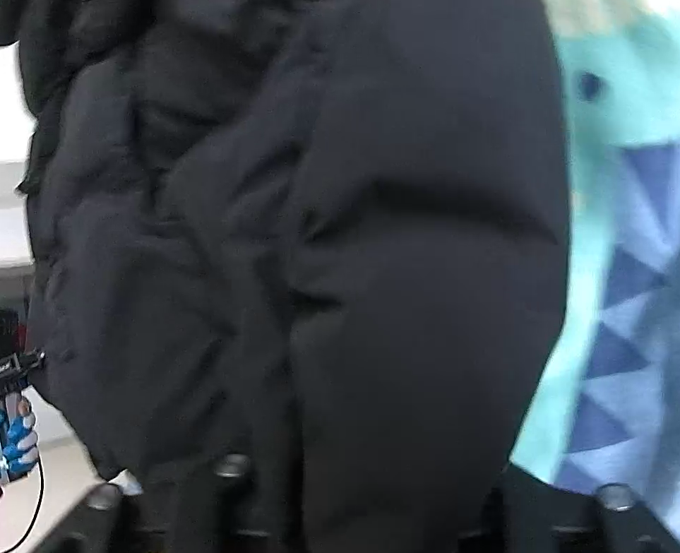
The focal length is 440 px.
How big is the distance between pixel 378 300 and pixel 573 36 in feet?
0.245

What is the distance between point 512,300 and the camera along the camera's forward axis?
68 mm

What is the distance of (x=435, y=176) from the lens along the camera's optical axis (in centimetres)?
7.0

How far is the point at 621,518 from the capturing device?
0.054m

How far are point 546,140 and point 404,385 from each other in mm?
50

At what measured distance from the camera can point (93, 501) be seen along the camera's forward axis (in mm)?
64

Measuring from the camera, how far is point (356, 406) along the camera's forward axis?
71 mm

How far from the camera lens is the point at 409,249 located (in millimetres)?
71

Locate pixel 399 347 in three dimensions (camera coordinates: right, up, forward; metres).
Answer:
(0.009, -0.011, 0.069)

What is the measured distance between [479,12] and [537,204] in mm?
39

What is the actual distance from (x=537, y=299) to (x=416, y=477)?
0.037 m

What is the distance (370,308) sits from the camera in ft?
0.234

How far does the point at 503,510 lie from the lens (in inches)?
2.48

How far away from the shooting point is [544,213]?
69 mm

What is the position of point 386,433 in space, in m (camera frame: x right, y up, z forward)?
(0.007, -0.026, 0.068)

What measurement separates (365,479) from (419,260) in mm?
39

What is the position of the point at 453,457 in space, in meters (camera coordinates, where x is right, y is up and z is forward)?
(0.018, -0.030, 0.065)

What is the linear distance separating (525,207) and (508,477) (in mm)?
50
